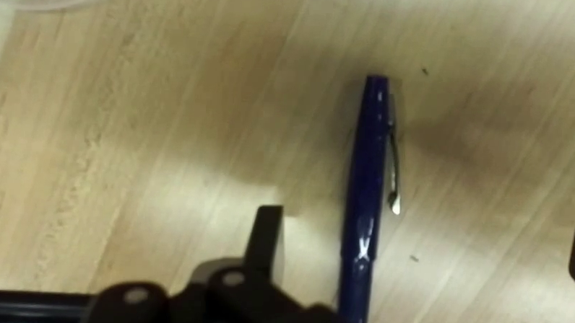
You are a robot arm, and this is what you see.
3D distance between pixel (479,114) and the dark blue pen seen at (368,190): 4.2 cm
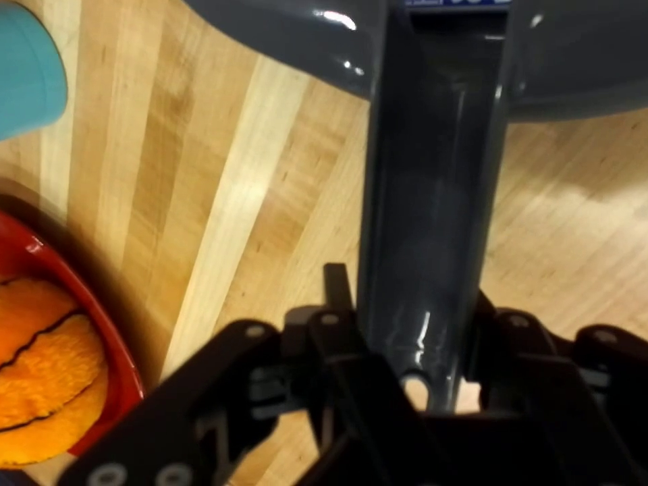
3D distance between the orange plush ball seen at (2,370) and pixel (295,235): 21.2 cm
